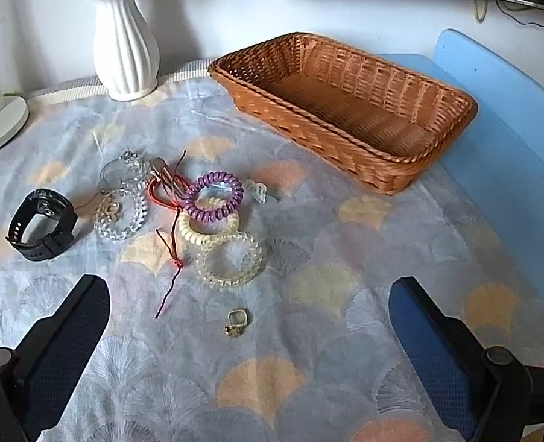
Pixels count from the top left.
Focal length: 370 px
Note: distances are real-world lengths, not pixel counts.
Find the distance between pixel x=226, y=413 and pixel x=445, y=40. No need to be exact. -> 65 cm
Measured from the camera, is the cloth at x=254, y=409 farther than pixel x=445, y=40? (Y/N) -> N
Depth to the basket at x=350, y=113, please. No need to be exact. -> 44 cm
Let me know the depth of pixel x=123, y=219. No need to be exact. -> 33 cm
